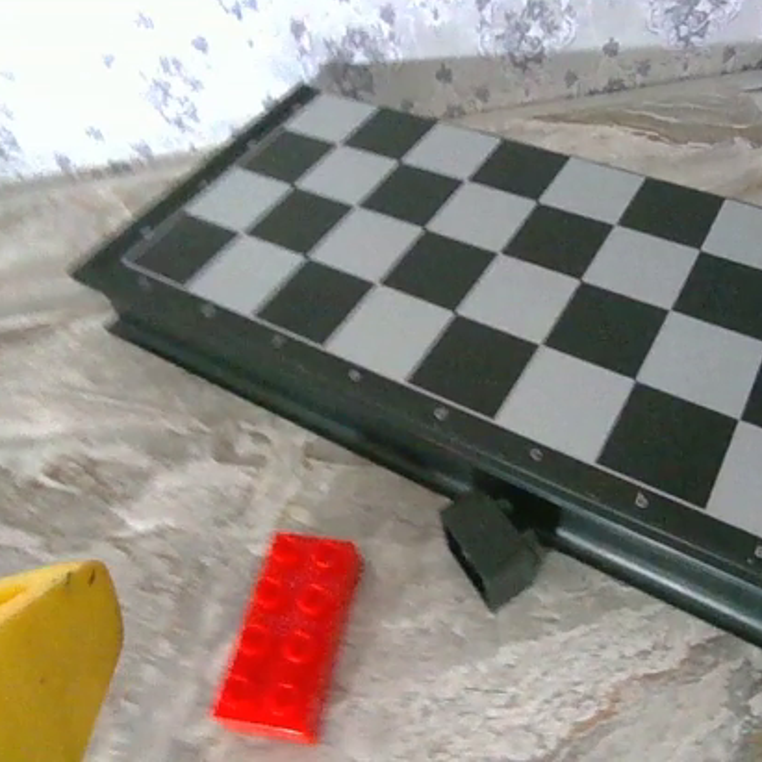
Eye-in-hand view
Operator: Claim one: the little black block located at <490, 546> sits left of the studded red brick located at <290, 633>. Claim two: the little black block located at <490, 546> sits right of the studded red brick located at <290, 633>. Which claim is true, the second claim or the first claim?
(A) the second claim (B) the first claim
Robot: (A)
Operator: Turn this picture upside down. Is the studded red brick located at <290, 633> then on the left or right of the little black block located at <490, 546>?
(A) right (B) left
Robot: (A)
Operator: If only the left half of the picture were blacked out, would the glossy chessboard located at <538, 336> be mostly blacked out too?
(A) yes (B) no
Robot: (B)
